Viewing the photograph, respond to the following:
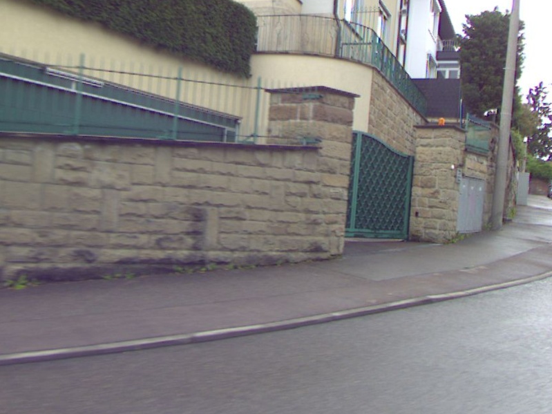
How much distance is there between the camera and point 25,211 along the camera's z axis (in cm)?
793

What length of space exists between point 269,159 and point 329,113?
61.5 inches

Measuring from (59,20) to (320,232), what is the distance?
5.84m

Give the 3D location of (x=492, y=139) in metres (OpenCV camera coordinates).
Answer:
(5.60, -1.74, 19.15)

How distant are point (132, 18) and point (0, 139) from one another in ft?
20.4

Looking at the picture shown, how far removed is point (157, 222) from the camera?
9239 millimetres

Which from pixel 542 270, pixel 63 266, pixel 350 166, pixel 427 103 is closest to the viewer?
pixel 63 266

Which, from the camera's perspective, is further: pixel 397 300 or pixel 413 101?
pixel 413 101

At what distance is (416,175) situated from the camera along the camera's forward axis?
1573cm

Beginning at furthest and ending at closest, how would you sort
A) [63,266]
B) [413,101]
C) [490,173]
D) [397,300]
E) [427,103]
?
[427,103]
[413,101]
[490,173]
[397,300]
[63,266]

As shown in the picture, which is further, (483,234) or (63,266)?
(483,234)

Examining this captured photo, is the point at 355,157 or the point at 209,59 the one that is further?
the point at 209,59

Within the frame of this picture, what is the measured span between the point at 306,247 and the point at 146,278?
147 inches

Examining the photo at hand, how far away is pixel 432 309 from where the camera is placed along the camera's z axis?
871 cm

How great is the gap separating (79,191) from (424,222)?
9174 mm

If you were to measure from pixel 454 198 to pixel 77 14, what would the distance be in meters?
9.23

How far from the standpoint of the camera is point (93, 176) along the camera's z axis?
28.0ft

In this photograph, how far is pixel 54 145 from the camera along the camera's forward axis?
26.8 ft

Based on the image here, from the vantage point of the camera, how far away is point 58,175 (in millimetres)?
8209

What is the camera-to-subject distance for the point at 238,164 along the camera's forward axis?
1032 centimetres

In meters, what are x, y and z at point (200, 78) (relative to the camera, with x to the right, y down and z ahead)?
(-1.80, -2.94, 16.01)

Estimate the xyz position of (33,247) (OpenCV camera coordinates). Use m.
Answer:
(-2.95, 0.49, 7.98)

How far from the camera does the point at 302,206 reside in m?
11.5
